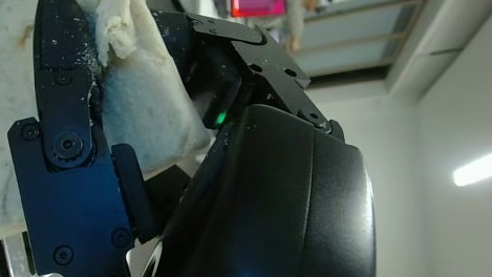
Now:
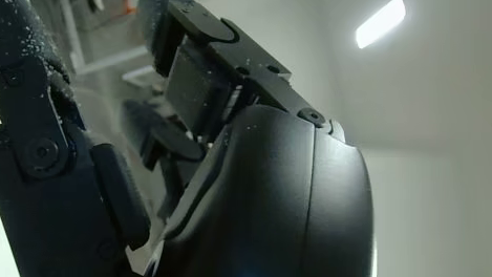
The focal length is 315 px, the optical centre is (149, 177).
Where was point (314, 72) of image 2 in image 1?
[399, 200]
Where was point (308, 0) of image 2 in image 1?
[404, 127]
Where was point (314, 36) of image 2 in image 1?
[405, 163]
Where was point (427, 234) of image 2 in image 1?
out of view
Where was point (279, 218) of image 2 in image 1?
on the gripper
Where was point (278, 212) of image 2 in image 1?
on the gripper
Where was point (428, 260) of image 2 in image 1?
out of view
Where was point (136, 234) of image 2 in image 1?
on the gripper
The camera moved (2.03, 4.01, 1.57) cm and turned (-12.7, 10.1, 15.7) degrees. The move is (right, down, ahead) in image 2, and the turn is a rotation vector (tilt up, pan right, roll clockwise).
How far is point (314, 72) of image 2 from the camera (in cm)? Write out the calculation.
Match in image 1: (399, 200)
Lens distortion: small
Corrected for the turn = (399, 200) rotated by (12.7, -10.1, -15.7) degrees = (313, 76)
Disparity in y = 76 - 72 = 4 px, too small to triangulate
Depth by eye ≈ 450.6 cm
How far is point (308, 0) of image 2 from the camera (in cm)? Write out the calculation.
Match in image 1: (404, 127)
Lens distortion: small
Corrected for the turn = (404, 127) rotated by (12.7, -10.1, -15.7) degrees = (309, 3)
Disparity in y = 3 - 0 = 3 px, too small to triangulate
Depth by eye ≈ 451.5 cm
